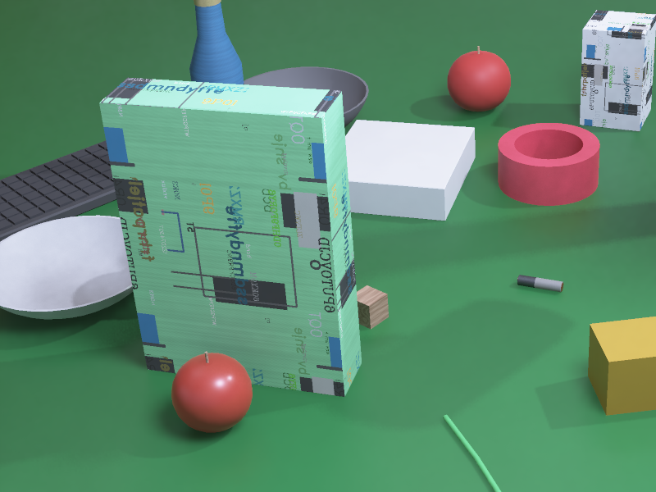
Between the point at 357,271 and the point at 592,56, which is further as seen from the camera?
the point at 592,56

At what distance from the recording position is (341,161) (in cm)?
102.0

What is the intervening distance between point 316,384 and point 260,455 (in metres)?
0.093

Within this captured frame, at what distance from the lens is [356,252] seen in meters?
1.311

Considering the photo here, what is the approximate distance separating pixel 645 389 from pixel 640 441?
0.046 metres

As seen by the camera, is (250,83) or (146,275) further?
(250,83)

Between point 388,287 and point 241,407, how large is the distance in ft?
0.852

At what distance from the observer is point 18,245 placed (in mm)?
1320

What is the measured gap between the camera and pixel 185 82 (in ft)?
3.414

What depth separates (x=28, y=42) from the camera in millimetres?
1937

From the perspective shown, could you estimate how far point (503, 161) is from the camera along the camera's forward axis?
1381mm

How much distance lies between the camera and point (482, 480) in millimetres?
990

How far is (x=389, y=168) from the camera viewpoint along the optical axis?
1384mm

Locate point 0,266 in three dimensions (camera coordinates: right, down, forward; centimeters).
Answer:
(-34.0, 2.2, 129.3)

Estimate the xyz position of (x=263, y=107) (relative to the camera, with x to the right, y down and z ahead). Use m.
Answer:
(-0.051, -0.110, 0.985)

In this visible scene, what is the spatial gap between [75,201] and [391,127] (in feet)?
1.245

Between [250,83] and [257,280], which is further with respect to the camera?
[250,83]
